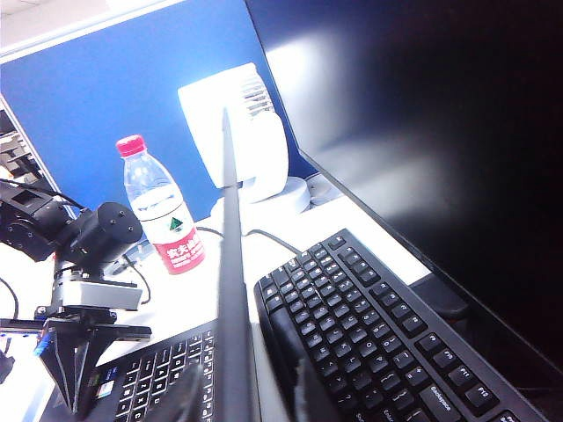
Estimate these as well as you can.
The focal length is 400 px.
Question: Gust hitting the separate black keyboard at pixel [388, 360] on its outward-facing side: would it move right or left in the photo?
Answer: left

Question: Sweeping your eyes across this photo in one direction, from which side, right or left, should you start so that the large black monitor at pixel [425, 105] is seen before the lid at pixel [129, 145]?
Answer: right

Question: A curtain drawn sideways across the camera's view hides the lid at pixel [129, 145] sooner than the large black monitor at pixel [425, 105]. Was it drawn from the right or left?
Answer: left

